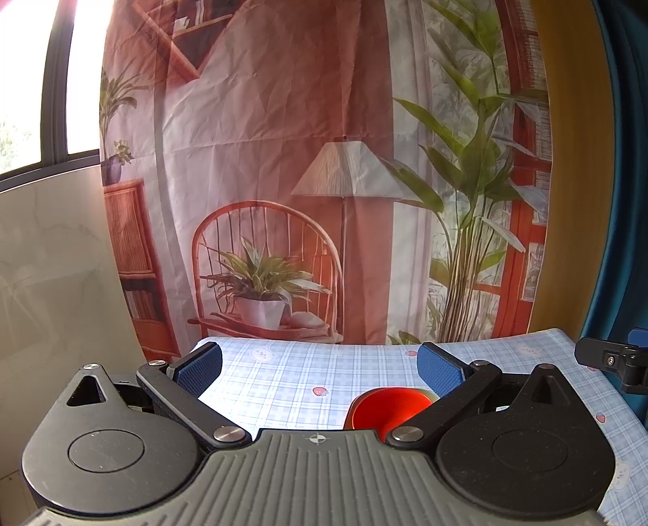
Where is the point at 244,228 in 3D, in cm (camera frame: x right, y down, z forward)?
(-16.7, -9.9, 67.9)

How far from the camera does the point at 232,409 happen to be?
464mm

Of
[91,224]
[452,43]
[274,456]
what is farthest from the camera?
[91,224]

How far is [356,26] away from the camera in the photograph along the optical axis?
46.8cm

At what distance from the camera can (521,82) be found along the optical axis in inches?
17.22

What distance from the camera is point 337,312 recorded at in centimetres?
72.4

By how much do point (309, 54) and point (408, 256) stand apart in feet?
1.590

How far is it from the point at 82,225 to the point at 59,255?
13.2 cm

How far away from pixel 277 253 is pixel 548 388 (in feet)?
2.096

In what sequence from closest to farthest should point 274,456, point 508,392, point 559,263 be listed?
1. point 274,456
2. point 508,392
3. point 559,263

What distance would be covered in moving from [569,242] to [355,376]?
1.946 feet

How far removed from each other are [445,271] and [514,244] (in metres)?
0.177

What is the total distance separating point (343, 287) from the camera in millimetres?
694

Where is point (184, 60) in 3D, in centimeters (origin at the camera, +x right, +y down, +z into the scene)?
(-32.0, -50.7, 54.5)

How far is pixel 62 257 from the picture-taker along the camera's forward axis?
0.747 meters

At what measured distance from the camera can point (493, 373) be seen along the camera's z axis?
3.39 inches

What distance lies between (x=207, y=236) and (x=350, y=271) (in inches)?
13.79

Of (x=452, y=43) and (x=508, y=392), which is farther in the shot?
(x=452, y=43)

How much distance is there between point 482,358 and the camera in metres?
0.549

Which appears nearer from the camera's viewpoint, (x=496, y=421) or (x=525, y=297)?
(x=496, y=421)

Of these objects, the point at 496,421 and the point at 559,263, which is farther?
the point at 559,263

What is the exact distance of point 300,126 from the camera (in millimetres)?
575

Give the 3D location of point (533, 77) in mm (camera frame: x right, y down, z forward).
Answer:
(465, -419, 422)
